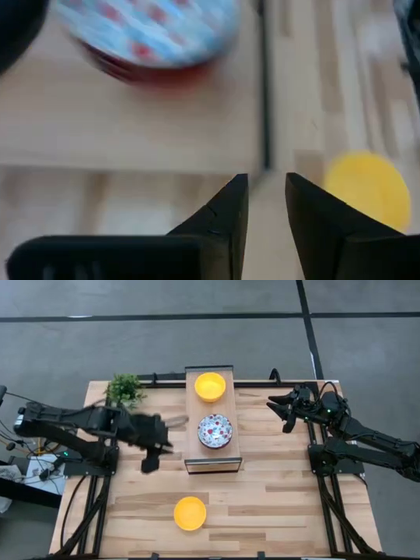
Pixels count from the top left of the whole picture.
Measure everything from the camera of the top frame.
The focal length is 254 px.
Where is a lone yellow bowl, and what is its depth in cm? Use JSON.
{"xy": [367, 190], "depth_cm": 36.9}
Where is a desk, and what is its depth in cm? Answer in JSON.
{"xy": [308, 77], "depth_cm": 45.4}
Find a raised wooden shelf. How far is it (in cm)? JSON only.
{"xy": [111, 123], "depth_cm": 22.7}
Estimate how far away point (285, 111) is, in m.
0.422
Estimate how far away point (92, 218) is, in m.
0.330
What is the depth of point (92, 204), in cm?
33.7
